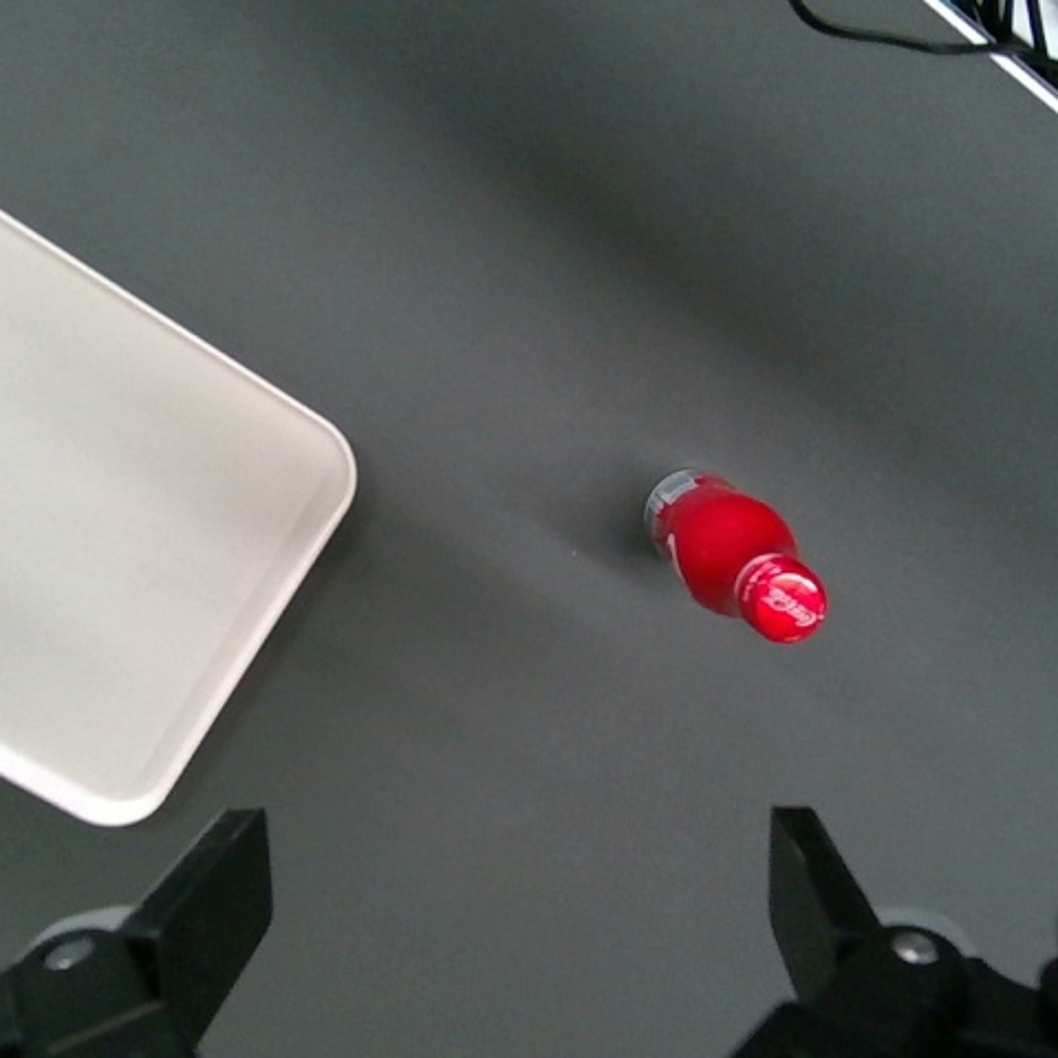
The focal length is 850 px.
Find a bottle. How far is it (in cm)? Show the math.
Position in the image: (726, 541)
Opposite edges: (695, 598), (778, 516)
Size in the image = sqrt((778 - 695)^2 + (598 - 516)^2) = 117 px
Actual size ≈ 4.9 cm
Distance from the camera = focal length * actual size / size in the image = 850 * 4.9 / 117 = 35.6 cm
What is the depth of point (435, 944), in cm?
50.9
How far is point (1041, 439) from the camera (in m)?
0.48
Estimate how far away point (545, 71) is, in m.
0.43
